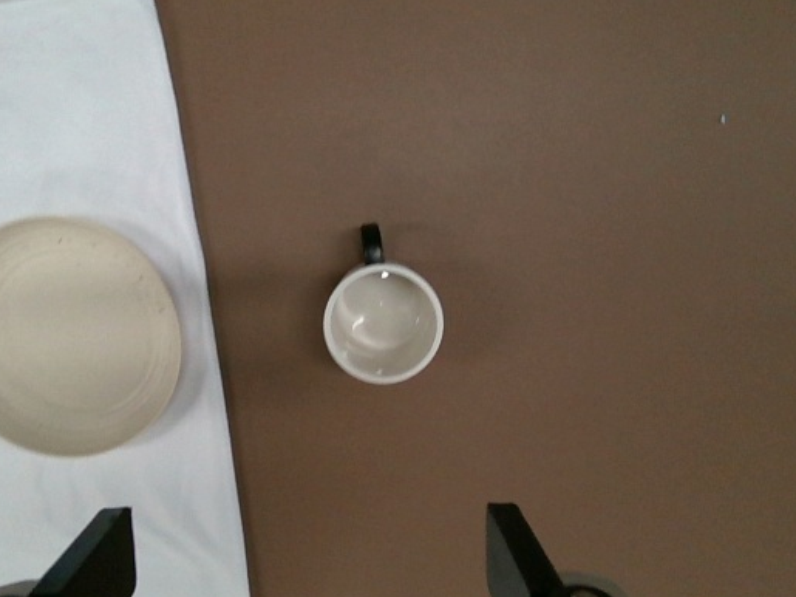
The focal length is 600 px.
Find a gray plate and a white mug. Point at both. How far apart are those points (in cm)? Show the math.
Gray plate: at (59, 336), depth ≈ 56.3 cm
White mug: at (382, 327), depth ≈ 56.1 cm
Offset in the image plane ≈ 30.5 cm
Depth offset = 56.3 - 56.1 = 0.2 cm
Straight-line distance = √(offset in the image plane² + depth offset²) = √(30.5² + 0.2²) = 30.5 cm
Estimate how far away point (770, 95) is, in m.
0.52
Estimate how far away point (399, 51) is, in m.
0.52
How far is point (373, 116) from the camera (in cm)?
53.3
